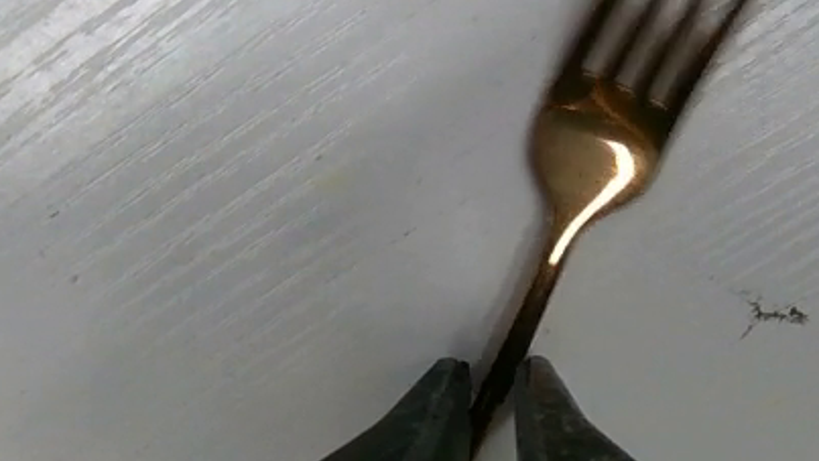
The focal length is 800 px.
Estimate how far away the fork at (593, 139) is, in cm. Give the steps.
Real span ~ 2.3 cm
Edge pixels: (541, 108), (654, 176)
Span in pixels = sqrt((654 - 541)**2 + (176 - 108)**2) = 132 px
Distance = focal length * real span / span in pixels = 800 * 2.3 / 132 = 13.9 cm
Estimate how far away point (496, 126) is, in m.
0.131
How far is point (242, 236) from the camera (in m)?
0.133
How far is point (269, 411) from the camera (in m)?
0.147
